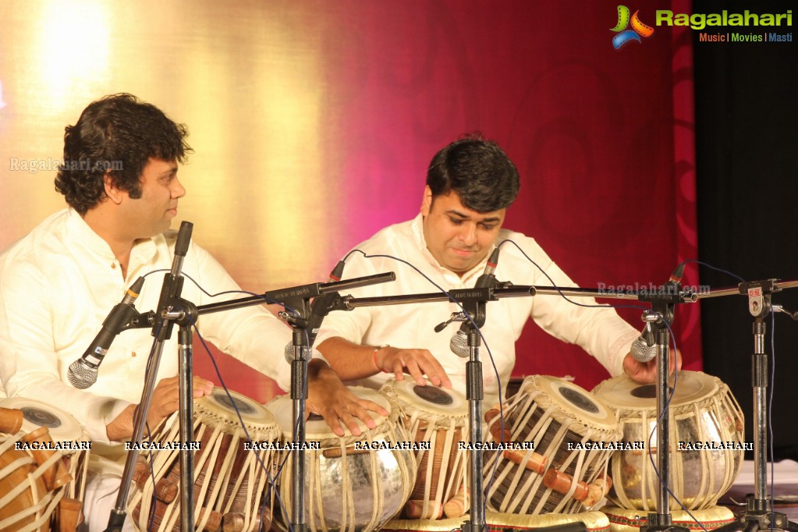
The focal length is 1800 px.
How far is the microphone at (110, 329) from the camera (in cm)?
469.1
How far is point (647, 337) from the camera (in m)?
5.773
